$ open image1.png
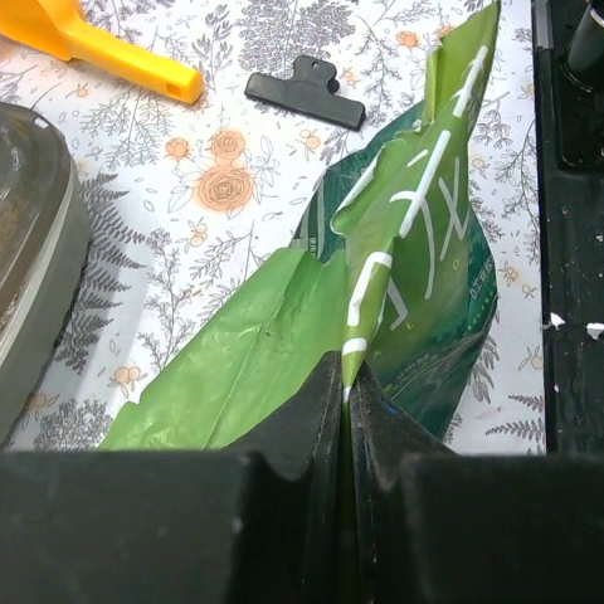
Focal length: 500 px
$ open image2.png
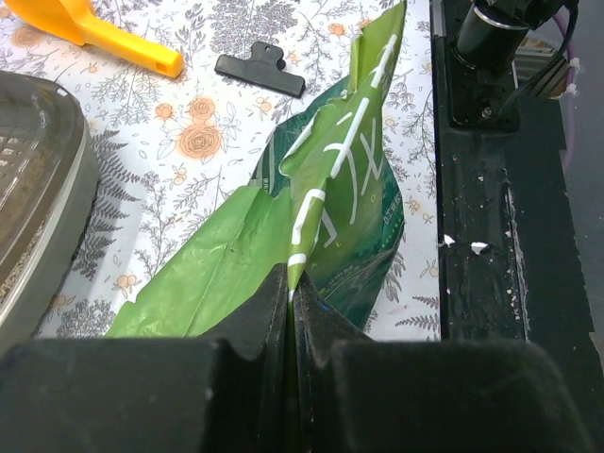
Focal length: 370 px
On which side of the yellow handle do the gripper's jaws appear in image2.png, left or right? right
